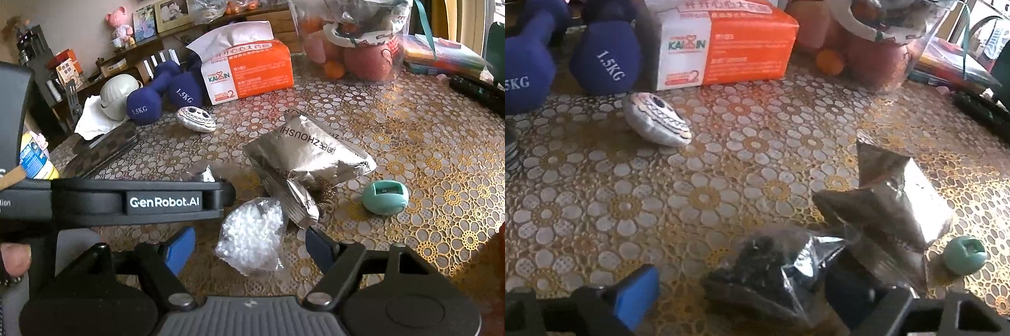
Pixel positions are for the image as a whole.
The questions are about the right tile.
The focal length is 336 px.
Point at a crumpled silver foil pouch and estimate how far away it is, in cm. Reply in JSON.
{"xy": [887, 200], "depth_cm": 16.0}
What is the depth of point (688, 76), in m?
0.261
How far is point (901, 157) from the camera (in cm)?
17.3
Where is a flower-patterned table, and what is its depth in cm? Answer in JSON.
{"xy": [617, 200], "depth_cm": 18.7}
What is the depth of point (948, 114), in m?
0.377
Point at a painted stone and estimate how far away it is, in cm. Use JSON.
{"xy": [658, 119], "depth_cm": 19.4}
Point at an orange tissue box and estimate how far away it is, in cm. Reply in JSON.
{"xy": [725, 38], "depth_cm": 24.9}
